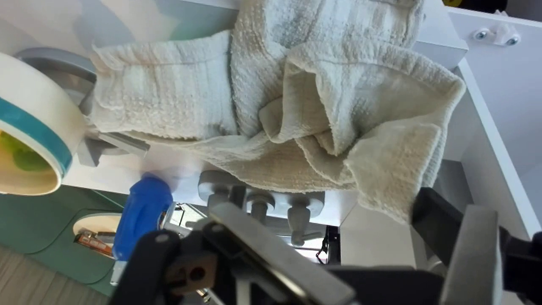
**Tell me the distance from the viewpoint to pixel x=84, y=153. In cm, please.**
33.2 cm

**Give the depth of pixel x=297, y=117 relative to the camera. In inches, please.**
9.1 in

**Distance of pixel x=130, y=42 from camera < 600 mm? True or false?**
True

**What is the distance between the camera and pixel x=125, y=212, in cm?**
36.6 cm

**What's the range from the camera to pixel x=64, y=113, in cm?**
24.8 cm

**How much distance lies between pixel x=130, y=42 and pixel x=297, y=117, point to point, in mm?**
142 mm

